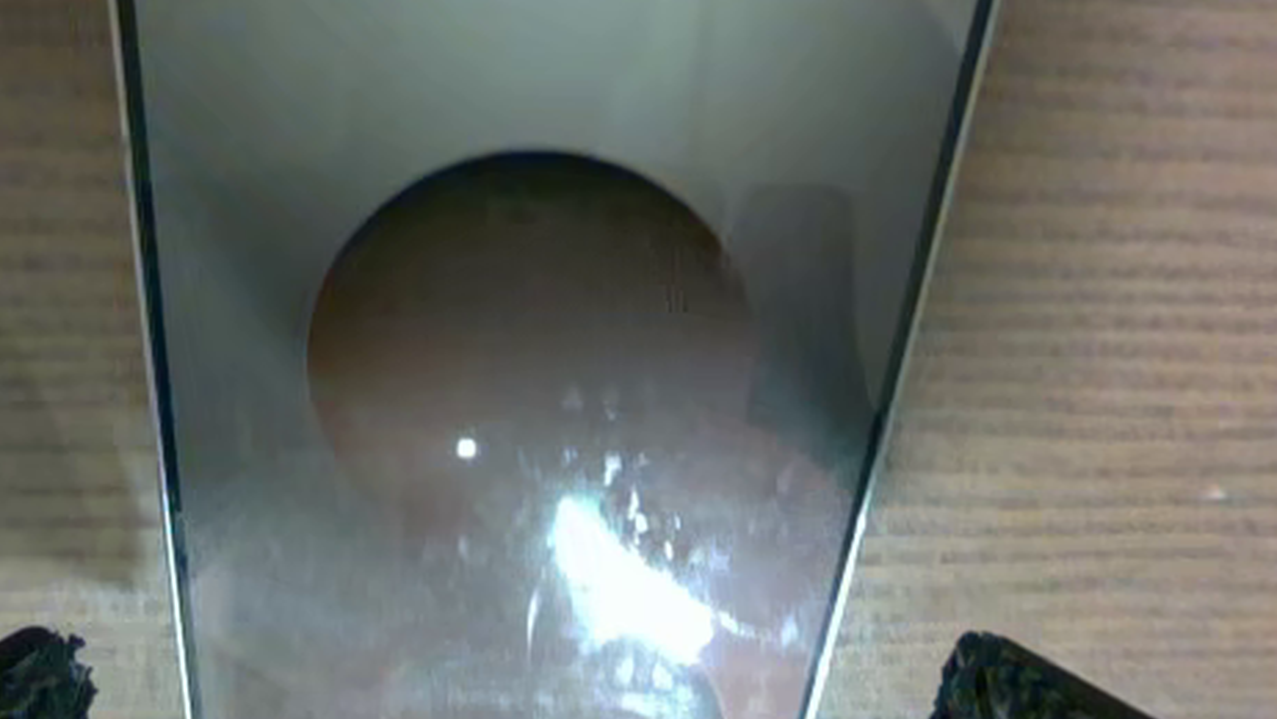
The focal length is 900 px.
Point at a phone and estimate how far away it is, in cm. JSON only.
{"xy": [545, 106], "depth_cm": 9.0}
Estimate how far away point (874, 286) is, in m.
0.101
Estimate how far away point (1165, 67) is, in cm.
9.4
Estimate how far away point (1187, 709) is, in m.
0.133
